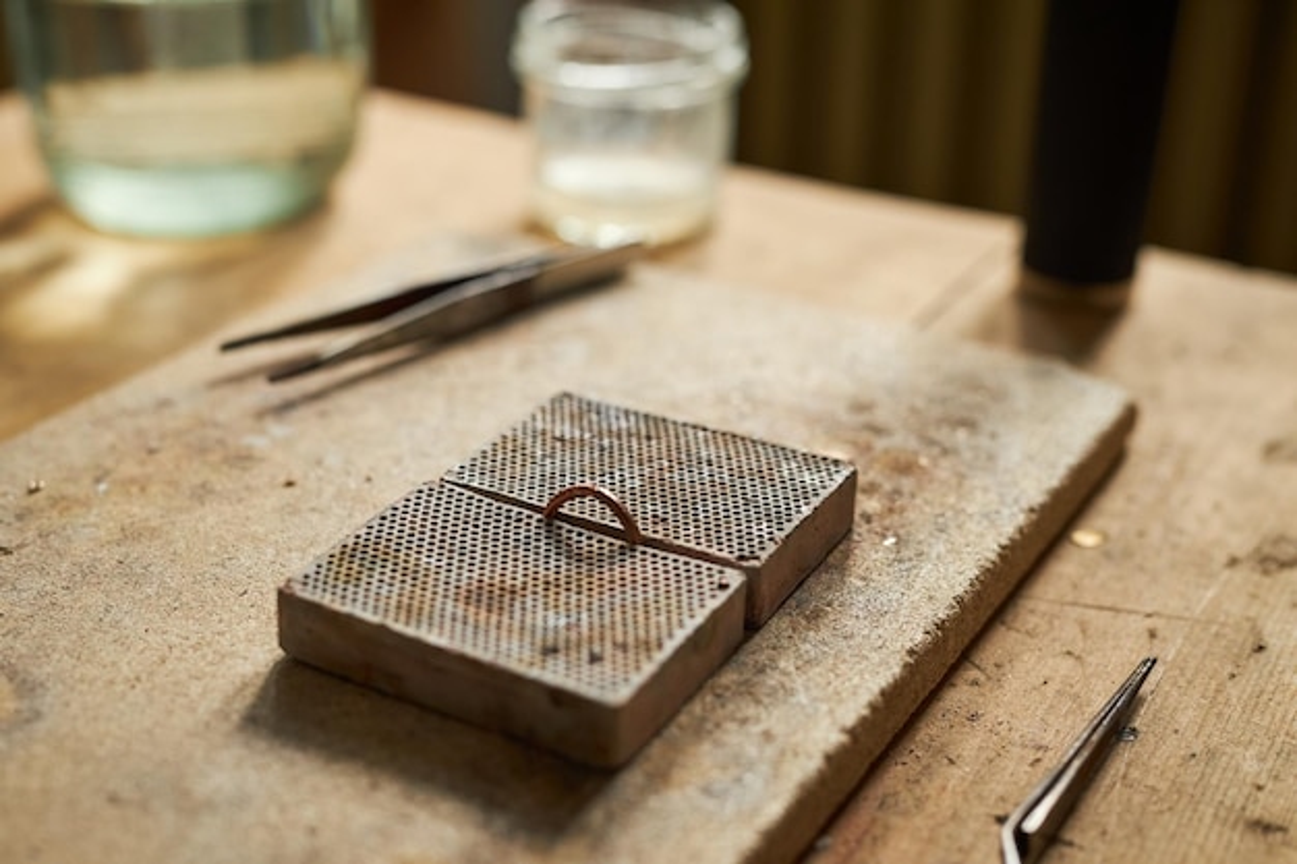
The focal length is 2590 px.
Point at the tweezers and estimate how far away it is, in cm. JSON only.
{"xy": [444, 305], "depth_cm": 76.4}
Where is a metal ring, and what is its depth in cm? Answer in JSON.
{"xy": [608, 502], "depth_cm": 61.3}
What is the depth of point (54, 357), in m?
0.798
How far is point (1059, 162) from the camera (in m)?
0.832
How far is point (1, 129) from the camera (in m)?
1.007
